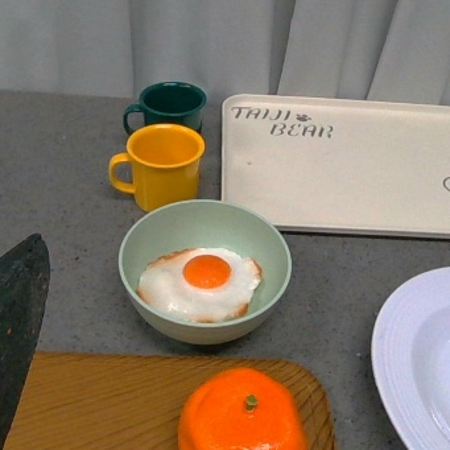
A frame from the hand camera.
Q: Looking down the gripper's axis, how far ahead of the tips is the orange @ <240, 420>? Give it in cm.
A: 10.0 centimeters.
